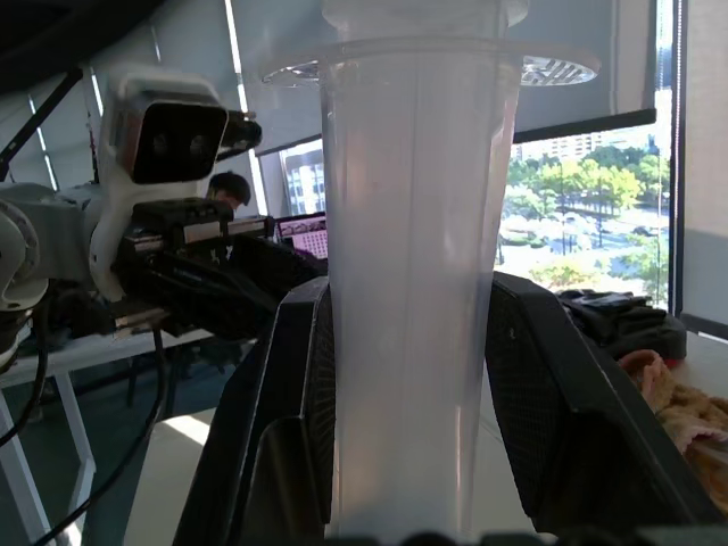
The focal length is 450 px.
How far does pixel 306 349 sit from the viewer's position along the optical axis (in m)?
0.070

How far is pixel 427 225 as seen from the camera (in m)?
0.079

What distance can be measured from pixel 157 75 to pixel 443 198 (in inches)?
6.26

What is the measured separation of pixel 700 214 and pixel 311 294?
3.302 ft

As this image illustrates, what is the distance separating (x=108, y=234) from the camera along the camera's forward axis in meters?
0.200

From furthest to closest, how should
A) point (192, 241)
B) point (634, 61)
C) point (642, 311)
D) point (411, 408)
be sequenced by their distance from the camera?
point (634, 61), point (642, 311), point (192, 241), point (411, 408)

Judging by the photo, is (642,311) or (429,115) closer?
(429,115)

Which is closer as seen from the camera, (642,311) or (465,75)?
(465,75)

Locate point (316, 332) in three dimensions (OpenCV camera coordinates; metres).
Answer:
(-0.008, 0.010, 0.076)

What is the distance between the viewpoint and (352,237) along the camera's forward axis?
85mm

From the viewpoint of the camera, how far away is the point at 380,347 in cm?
9.0

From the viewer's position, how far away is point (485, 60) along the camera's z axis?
7.2 cm

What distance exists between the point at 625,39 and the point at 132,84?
0.984 metres

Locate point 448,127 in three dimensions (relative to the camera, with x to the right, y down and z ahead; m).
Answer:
(0.014, -0.024, 0.074)

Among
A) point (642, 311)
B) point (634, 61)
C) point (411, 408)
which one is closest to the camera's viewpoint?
point (411, 408)

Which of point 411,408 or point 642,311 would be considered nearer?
point 411,408

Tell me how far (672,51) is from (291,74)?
1.013m

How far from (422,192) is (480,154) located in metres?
0.012

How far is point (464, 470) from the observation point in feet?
0.328

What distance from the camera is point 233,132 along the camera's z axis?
21.7cm

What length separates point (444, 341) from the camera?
87 mm

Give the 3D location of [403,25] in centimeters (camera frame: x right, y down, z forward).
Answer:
(0.7, -4.3, 7.8)

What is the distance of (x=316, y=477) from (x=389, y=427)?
3.3 centimetres
